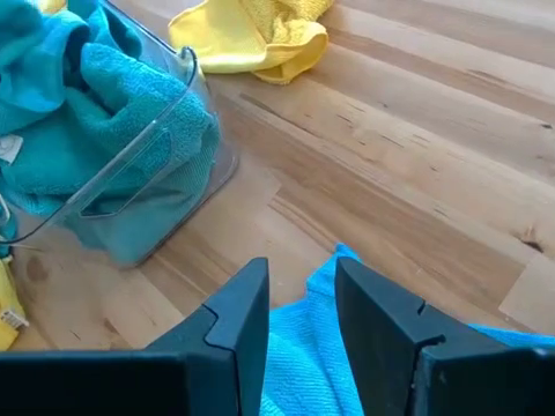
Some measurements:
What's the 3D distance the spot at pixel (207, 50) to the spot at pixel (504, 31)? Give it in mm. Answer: 264 mm
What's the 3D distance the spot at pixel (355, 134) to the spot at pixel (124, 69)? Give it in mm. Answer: 178 mm
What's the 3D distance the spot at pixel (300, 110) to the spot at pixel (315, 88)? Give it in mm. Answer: 26 mm
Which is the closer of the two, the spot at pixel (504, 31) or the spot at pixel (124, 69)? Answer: the spot at pixel (124, 69)
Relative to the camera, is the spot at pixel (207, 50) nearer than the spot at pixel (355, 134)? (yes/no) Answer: no
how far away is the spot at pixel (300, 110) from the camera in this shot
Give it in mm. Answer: 328 mm
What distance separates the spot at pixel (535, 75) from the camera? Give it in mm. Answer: 282 mm
